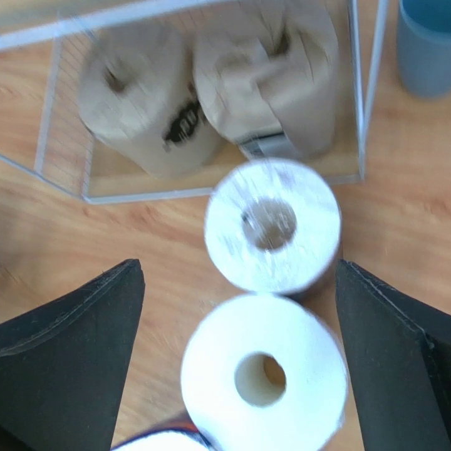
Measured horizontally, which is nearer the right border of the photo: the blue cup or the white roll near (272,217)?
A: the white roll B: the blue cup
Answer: B
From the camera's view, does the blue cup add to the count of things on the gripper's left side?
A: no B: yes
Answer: A
